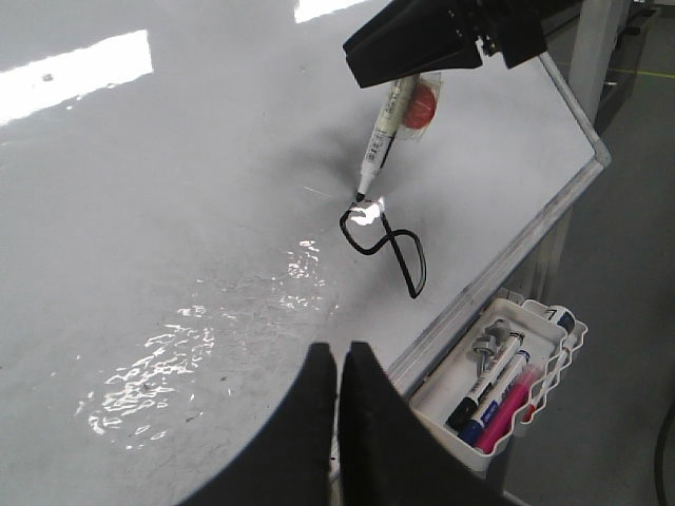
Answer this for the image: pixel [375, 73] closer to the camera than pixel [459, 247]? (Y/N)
Y.
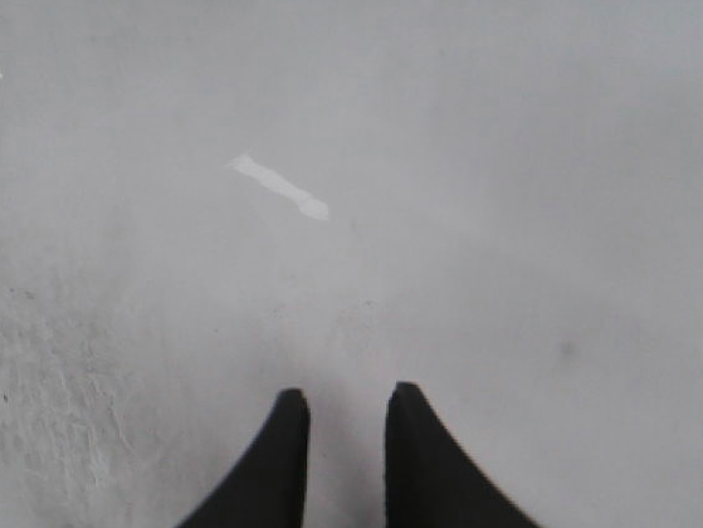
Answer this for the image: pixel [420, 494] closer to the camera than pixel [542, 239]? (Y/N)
Y.
